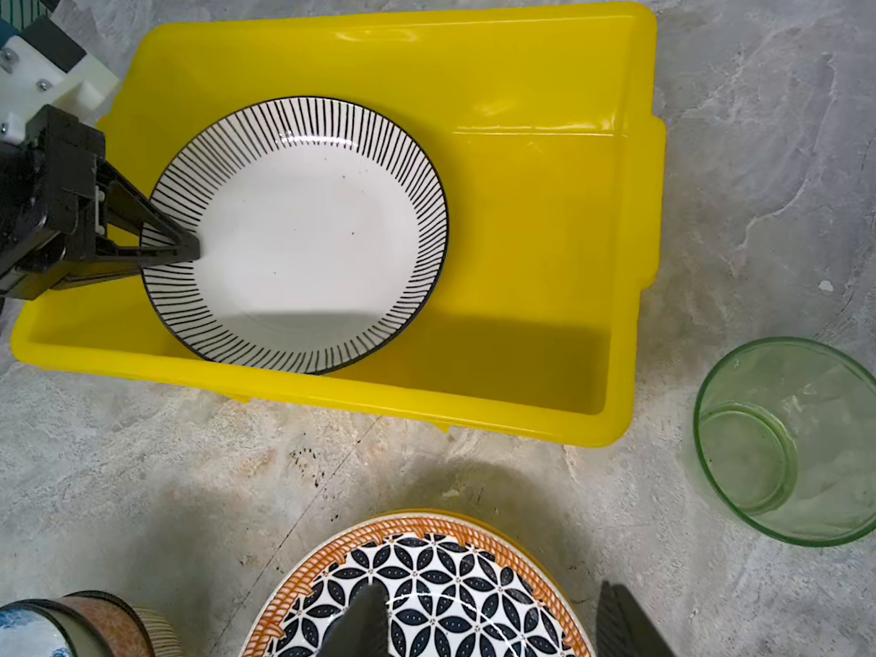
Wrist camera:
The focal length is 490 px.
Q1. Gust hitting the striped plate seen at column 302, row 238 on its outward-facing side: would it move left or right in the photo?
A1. right

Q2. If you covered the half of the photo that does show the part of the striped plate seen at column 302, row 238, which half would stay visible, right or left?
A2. right

